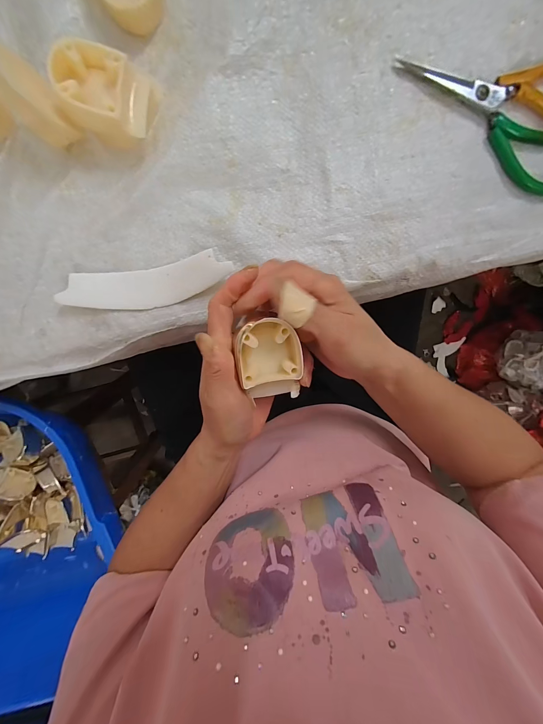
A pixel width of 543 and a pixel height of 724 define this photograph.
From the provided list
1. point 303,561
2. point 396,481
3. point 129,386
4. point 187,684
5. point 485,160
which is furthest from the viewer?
point 129,386

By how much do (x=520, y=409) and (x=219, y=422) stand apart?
101.9cm

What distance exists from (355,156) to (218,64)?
0.133 meters

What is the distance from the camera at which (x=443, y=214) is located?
10.20 inches

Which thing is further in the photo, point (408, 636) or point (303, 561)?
point (303, 561)

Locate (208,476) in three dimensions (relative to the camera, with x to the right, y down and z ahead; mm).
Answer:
(-53, 97, 237)

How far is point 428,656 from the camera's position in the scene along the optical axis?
0.479 ft

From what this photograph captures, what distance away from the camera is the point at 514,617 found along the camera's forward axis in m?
0.149

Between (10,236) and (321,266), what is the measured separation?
0.276m

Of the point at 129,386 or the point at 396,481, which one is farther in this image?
the point at 129,386

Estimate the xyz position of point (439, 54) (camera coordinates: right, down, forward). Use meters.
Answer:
(0.144, -0.263, 0.239)

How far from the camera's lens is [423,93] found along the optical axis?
242mm

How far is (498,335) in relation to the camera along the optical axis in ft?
3.119

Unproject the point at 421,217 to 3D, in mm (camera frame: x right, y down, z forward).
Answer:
(138, -133, 258)

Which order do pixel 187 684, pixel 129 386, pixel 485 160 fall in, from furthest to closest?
pixel 129 386
pixel 485 160
pixel 187 684

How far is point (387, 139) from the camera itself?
248 millimetres

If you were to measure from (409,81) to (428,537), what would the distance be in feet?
1.184

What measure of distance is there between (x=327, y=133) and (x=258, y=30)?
0.091 metres

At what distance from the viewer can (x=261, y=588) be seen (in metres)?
0.177

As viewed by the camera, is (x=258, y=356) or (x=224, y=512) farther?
(x=224, y=512)

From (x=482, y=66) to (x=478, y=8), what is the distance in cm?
4.5

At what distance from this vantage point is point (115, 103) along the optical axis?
0.203 metres

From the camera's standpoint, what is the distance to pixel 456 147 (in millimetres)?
252
